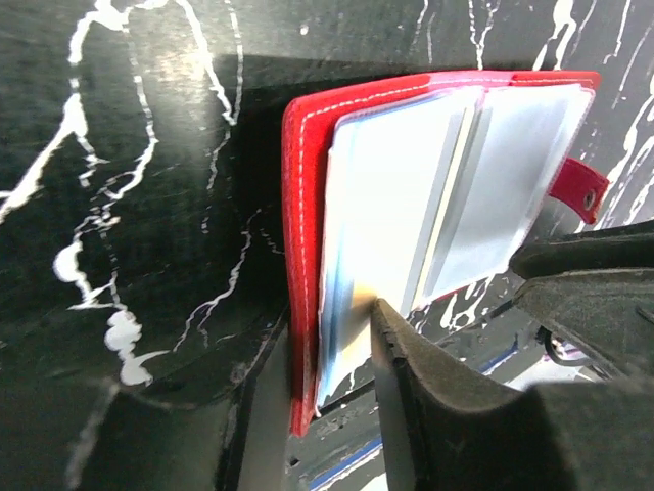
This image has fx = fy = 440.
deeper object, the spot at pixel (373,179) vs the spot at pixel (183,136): spot at pixel (373,179)
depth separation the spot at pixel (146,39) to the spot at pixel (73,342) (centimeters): 2.5
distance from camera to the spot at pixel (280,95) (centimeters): 10.6
